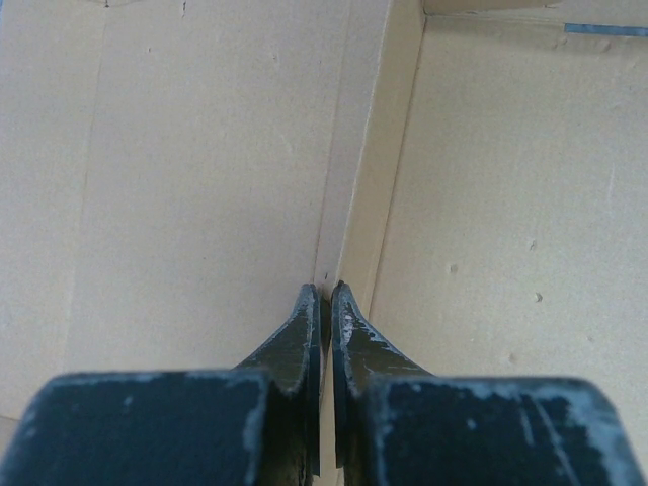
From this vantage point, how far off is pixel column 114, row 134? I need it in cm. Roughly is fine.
21 cm.

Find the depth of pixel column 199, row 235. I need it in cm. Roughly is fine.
20 cm.

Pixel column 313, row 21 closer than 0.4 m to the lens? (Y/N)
Y.

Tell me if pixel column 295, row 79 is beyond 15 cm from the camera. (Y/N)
Y.

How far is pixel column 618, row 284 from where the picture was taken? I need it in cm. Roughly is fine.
17 cm.

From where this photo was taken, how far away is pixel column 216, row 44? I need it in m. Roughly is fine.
0.20 m.

